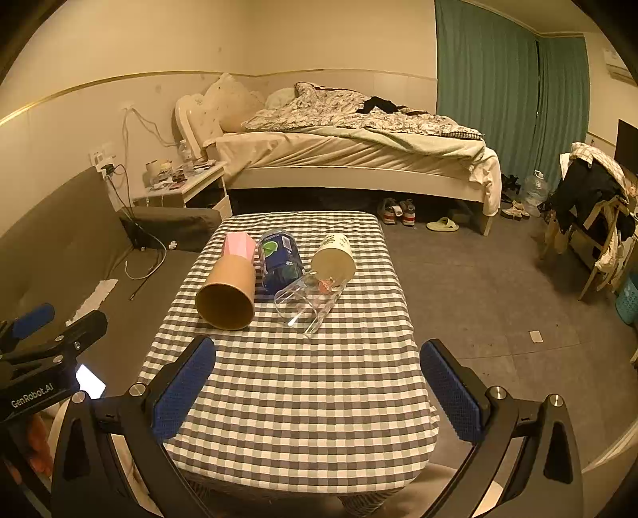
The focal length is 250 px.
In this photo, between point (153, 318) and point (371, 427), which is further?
point (153, 318)

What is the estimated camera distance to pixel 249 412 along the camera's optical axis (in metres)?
0.246

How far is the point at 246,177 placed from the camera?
1.462 metres

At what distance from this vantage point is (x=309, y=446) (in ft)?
0.706

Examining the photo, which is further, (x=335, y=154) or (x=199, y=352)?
(x=335, y=154)

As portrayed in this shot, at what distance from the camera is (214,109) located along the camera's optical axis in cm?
146.1

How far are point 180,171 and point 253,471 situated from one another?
1427 millimetres

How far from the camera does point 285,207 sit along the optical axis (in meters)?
1.740

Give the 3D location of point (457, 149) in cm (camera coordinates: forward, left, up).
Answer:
(115.0, -81.6, 69.1)

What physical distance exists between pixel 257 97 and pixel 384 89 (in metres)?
1.410

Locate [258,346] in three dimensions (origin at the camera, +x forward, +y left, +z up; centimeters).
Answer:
(32.2, 8.3, -11.0)

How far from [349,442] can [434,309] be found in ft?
3.051

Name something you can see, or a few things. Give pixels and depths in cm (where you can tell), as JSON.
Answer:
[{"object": "white cup", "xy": [334, 259], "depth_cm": 38.4}, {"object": "pink cup", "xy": [238, 244], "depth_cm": 41.8}, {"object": "blue cup", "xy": [279, 259], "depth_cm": 37.0}, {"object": "brown paper cup", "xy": [227, 295], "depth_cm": 37.7}, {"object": "clear cup", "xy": [309, 301]}, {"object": "table", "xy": [287, 399], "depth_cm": 26.2}]

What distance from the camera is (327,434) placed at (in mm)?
226

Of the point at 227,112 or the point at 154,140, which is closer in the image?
the point at 154,140

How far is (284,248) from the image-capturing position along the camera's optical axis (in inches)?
15.25

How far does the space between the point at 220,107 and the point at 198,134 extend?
0.419 m

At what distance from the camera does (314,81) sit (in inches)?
86.29
